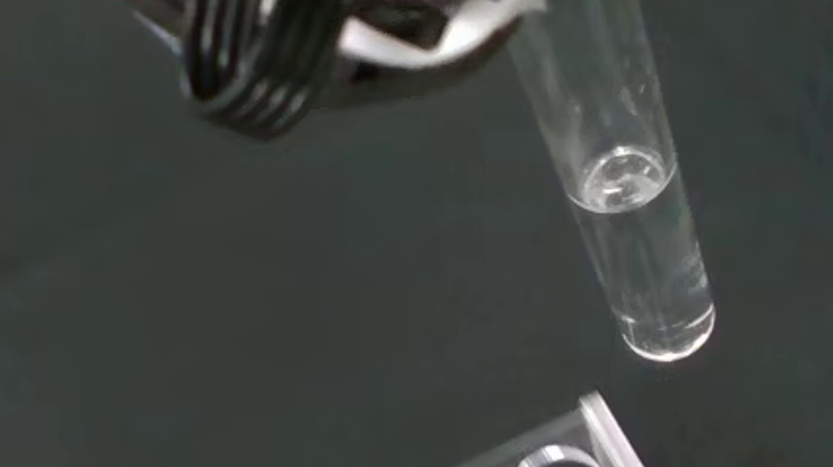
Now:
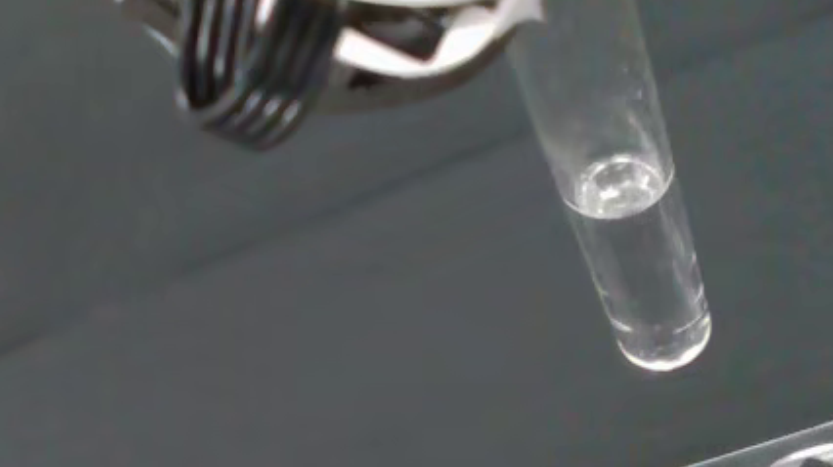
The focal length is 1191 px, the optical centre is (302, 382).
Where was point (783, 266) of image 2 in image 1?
[257, 396]
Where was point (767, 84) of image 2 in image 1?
[259, 201]
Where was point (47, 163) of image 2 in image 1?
out of view
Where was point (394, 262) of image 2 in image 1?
out of view
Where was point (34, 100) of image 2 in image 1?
out of view
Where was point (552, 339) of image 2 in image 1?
out of view
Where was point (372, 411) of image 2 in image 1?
out of view
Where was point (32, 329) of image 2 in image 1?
out of view
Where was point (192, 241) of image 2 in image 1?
out of view
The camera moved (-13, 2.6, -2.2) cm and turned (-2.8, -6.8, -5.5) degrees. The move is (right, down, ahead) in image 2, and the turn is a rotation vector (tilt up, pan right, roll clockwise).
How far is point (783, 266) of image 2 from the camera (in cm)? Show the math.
Match in image 1: (257, 396)
Lens distortion: small
Corrected for the turn = (257, 396) rotated by (2.8, 6.8, 5.5) degrees = (400, 340)
Disparity in x = 400 - 783 = -383 px
Pixels from centre = 400 - 302 = 98 px
Depth = (focal length * move right - pixels from centre * move ahead) / disparity = (1191 * (-13) - 98 * (-2.2)) / (-383) = (-15483 - (-215.6)) / (-383) = -15267.4 / (-383) = 39.9 cm
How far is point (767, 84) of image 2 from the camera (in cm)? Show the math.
Match in image 1: (259, 201)
Lens distortion: small
Corrected for the turn = (259, 201) rotated by (2.8, 6.8, 5.5) degrees = (421, 144)
Disparity in x = 421 - 767 = -346 px
Pixels from centre = 421 - 302 = 119 px
Depth = (focal length * move right - pixels from centre * move ahead) / disparity = (1191 * (-13) - 119 * (-2.2)) / (-346) = (-15483 - (-261.8)) / (-346) = -15221.2 / (-346) = 44.0 cm
